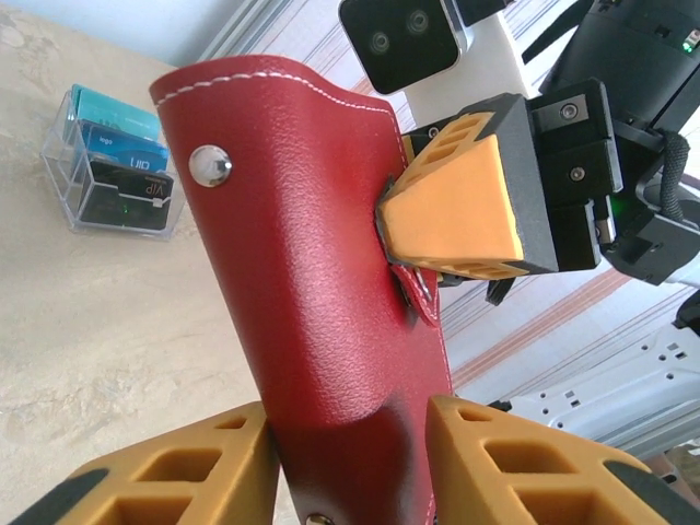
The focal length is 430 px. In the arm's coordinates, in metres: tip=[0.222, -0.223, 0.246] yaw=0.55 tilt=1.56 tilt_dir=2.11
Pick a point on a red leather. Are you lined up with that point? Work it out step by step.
Red leather: pixel (348, 365)
Where the gripper would land if lowered vertically: (349, 415)
Gap right in the image ≈ -0.013 m
Gap up in the image ≈ -0.004 m
Image right, in the arm's axes = (cos(yaw), sin(yaw)) = (cos(0.55), sin(0.55)) = (0.853, 0.523)
Image up, in the arm's axes = (-sin(yaw), cos(yaw)) = (-0.523, 0.853)
Move = gap right * image right + gap up * image up = -0.013 * (0.853, 0.523) + (-0.004) * (-0.523, 0.853) = (-0.009, -0.010) m
Target = tip + move = (0.222, -0.223) + (-0.009, -0.010) = (0.213, -0.233) m
Distance to move = sqrt((-0.009)^2 + (-0.010)^2) = 0.013 m
Lined up (within 0.02 m)? 0.013 < 0.02, so yes
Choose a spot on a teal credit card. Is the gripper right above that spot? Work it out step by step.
Teal credit card: pixel (93, 106)
Where the gripper would land if lowered vertically: (349, 415)
Gap right in the image ≈ -0.185 m
Gap up in the image ≈ 0.353 m
Image right, in the arm's axes = (cos(yaw), sin(yaw)) = (cos(0.55), sin(0.55)) = (0.853, 0.523)
Image up, in the arm's axes = (-sin(yaw), cos(yaw)) = (-0.523, 0.853)
Move = gap right * image right + gap up * image up = -0.185 * (0.853, 0.523) + 0.353 * (-0.523, 0.853) = (-0.342, 0.204) m
Target = tip + move = (0.222, -0.223) + (-0.342, 0.204) = (-0.120, -0.019) m
Distance to move = sqrt((-0.342)^2 + 0.204^2) = 0.398 m
Lined up (within 0.02 m)? 0.398 >= 0.02, so no
